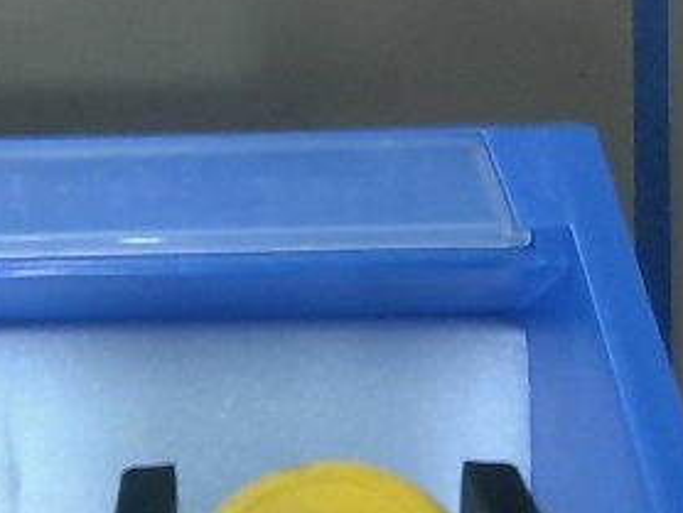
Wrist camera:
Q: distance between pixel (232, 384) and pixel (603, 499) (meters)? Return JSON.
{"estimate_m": 0.096}
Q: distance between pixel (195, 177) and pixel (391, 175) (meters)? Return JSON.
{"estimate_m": 0.046}
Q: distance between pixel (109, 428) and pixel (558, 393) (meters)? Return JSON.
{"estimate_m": 0.112}
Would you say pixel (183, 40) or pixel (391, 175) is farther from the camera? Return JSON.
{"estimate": "pixel (183, 40)"}
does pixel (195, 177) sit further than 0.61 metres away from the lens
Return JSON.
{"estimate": false}
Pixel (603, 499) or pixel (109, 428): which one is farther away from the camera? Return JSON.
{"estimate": "pixel (109, 428)"}
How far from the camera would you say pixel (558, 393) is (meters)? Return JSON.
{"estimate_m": 0.279}
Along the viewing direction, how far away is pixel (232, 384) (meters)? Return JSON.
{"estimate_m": 0.297}
